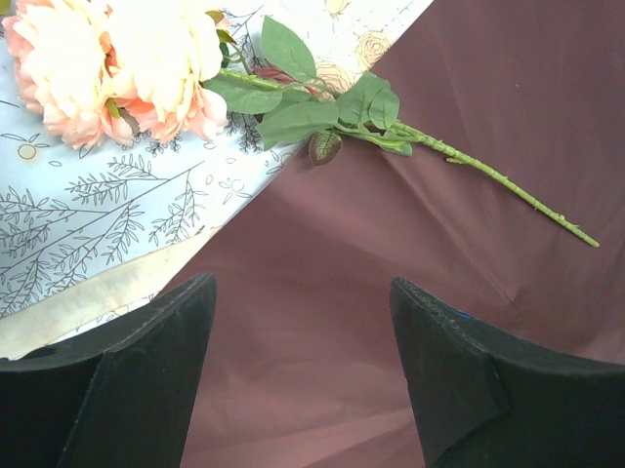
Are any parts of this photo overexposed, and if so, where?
Yes, the pale petals at upper left

Would the spot at <139, 72> be more than 40 cm from the camera in this shot? (yes/no)
no

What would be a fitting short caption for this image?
Peach flowers lying on patterned and brown sheets

Depth difference? the spot at <517, 183> vs. the spot at <313, 194>.
Behind the spot at <313, 194>, at a greater camera distance, sits the spot at <517, 183>, by 5.0 cm.

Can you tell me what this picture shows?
Two dark gripper fingers reach in from the bottom over a brown sheet and a white sheet with a leafy print, with peach flowers and a green leafy stem lying across them.

Checking: how far is the paper at <366, 253> from my camera right now?
Looking through the camera, the paper at <366, 253> is about 27.5 cm away.

